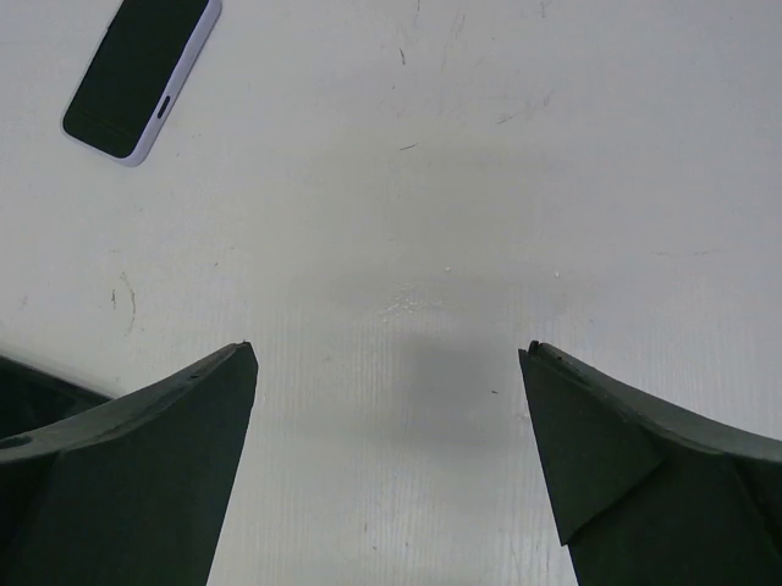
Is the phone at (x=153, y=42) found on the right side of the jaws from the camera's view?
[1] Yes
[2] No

[2]

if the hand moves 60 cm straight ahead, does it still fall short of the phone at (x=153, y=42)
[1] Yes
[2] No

[2]

